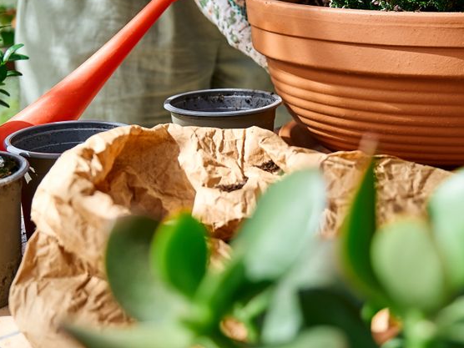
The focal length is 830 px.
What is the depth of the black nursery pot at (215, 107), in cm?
97.3
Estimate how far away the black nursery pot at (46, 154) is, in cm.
85.0
